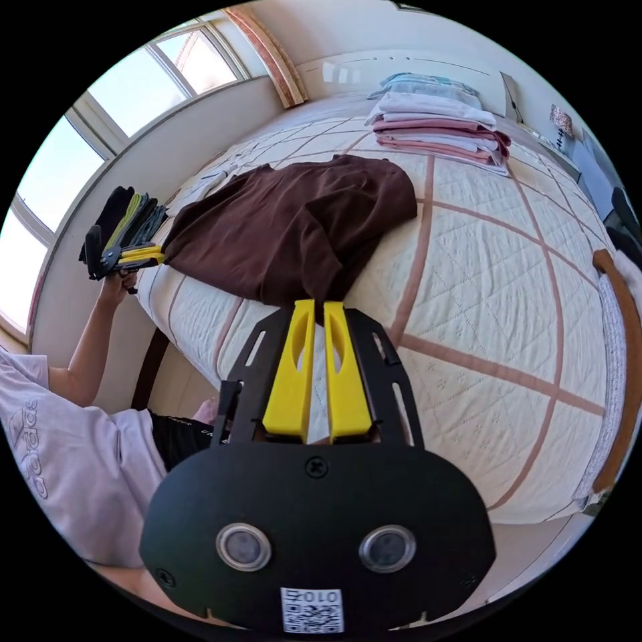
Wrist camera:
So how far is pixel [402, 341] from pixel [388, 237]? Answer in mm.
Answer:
about 127 mm
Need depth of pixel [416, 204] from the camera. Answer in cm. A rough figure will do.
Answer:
about 20 cm
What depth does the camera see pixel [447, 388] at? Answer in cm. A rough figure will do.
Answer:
about 14 cm
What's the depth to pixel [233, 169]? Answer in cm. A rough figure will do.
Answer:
about 51 cm
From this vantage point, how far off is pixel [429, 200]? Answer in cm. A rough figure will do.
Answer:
about 21 cm
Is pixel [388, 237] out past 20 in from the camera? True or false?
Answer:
false
